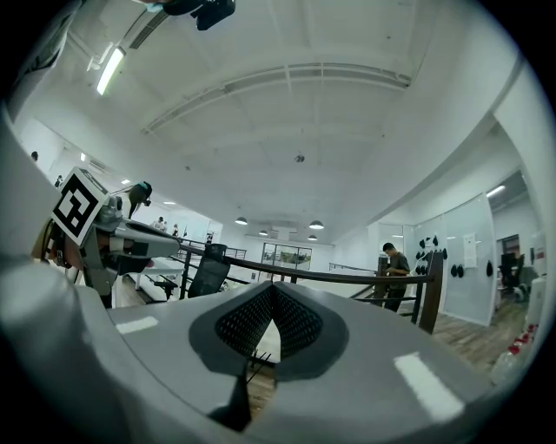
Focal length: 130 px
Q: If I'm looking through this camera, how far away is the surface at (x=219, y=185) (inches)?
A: Its depth is about 173.6 inches.
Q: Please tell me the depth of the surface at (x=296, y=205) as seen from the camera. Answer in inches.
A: Its depth is about 204.1 inches.
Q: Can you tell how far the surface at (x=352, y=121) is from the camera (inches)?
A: 77.1 inches from the camera.
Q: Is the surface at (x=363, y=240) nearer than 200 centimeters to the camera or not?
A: No
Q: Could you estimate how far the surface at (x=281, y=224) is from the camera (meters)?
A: I'd estimate 6.691 meters.
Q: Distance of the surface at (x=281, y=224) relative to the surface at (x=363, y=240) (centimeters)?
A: Close to 398.1 centimeters.
